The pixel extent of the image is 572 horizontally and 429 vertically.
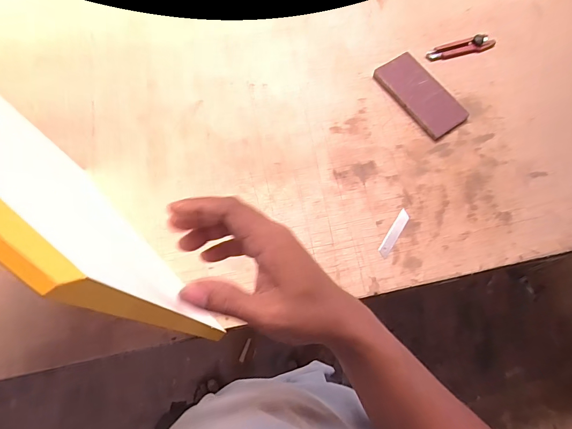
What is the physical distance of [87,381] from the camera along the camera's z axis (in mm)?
1317

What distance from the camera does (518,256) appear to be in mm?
590

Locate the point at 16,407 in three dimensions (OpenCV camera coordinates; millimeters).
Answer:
(-893, 645, 1280)

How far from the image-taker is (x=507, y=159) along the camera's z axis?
66.1 centimetres

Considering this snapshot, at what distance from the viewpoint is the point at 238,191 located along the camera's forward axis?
0.651m

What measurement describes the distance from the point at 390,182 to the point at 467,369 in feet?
3.205

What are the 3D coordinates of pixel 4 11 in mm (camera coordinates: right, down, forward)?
(-610, -442, 838)

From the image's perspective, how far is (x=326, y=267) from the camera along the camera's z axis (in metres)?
0.593

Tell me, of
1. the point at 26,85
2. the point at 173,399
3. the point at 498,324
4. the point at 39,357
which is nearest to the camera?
the point at 39,357

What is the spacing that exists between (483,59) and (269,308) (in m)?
0.755

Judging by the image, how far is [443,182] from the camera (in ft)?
2.130

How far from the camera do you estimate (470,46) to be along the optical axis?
0.747 metres

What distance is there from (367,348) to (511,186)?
1.733 ft

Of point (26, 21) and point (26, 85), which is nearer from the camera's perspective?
point (26, 85)

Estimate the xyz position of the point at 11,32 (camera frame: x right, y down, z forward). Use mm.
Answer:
(-580, -386, 816)

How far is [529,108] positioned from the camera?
70.8cm

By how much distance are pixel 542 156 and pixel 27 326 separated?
898 millimetres

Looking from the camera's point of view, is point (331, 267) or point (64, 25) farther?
point (64, 25)

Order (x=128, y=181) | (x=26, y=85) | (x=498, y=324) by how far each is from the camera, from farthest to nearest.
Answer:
(x=498, y=324)
(x=26, y=85)
(x=128, y=181)

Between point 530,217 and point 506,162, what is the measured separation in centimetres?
12.0

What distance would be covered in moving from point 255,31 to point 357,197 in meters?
0.475

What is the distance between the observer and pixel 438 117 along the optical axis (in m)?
0.677

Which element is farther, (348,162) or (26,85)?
(26,85)
